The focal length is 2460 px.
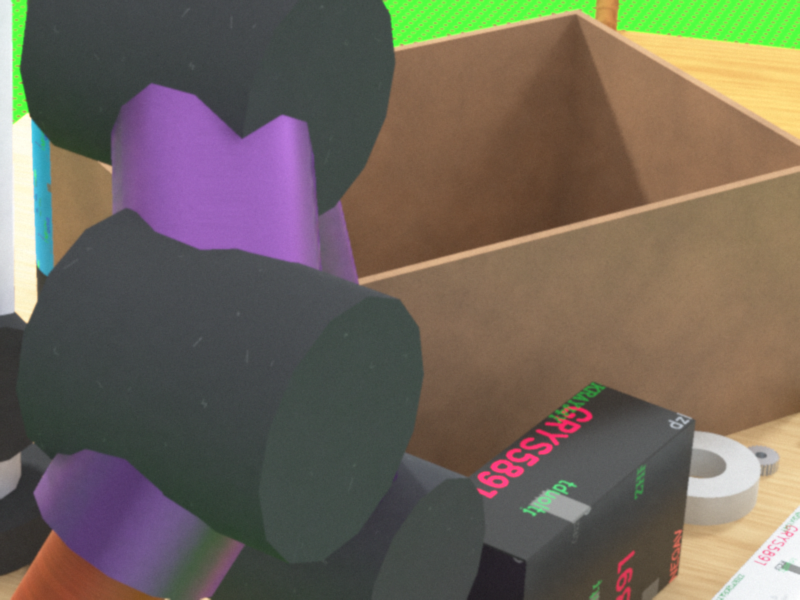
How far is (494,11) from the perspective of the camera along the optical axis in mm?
4289

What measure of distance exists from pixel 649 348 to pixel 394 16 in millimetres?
2888

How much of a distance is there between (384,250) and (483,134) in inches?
3.95

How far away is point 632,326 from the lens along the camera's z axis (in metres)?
1.398

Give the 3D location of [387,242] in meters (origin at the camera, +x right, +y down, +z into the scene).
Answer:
(-0.008, -0.038, 1.613)

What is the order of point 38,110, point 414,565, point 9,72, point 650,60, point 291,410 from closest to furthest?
1. point 291,410
2. point 38,110
3. point 414,565
4. point 9,72
5. point 650,60

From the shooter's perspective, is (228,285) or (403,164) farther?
(403,164)

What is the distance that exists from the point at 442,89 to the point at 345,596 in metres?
0.557

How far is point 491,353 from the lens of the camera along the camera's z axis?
134.8 centimetres

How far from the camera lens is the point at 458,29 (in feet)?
13.815

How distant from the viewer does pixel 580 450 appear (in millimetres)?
1272

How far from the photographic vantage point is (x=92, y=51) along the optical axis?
36.30 inches

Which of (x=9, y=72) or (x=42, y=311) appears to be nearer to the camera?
(x=42, y=311)

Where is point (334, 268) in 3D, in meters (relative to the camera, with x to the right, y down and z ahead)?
(-0.027, -0.013, 1.007)

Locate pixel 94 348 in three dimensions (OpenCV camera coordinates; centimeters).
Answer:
(-10.5, 1.7, 84.7)

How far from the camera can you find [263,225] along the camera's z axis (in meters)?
0.876

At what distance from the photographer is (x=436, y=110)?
1587 mm

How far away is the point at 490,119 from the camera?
1.614 metres

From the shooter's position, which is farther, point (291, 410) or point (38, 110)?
point (38, 110)

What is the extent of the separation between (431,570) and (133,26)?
13.09 inches

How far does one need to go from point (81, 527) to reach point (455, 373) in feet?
1.642

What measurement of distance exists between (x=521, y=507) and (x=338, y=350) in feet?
1.336

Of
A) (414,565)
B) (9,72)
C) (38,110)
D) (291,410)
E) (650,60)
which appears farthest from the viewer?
(650,60)
